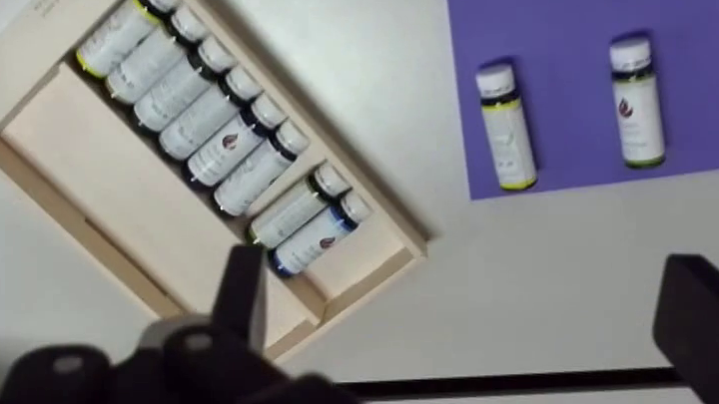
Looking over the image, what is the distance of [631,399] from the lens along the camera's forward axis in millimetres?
555

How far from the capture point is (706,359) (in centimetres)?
14.4

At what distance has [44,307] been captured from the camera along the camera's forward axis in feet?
1.79

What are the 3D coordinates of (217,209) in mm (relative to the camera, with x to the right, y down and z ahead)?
(-96, 5, 487)

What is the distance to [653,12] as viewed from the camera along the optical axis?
1.450 feet

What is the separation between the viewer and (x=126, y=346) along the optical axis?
1.829ft

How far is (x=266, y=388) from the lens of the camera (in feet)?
0.33

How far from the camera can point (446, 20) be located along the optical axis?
44.9 centimetres

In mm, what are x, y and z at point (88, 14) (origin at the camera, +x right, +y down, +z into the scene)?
(-162, -113, 431)

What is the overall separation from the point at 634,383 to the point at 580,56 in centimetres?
25.4

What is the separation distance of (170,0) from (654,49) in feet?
0.96

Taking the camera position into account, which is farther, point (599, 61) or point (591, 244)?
point (591, 244)

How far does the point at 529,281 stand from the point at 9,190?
372mm

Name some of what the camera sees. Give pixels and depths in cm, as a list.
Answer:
- white table (335, 52): 46.0 cm
- tan wooden tray (84, 182): 49.9 cm

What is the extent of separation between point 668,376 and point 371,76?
0.31 m

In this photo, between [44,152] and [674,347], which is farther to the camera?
[44,152]

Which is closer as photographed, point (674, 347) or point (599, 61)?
point (674, 347)

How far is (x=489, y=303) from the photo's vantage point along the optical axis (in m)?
0.53
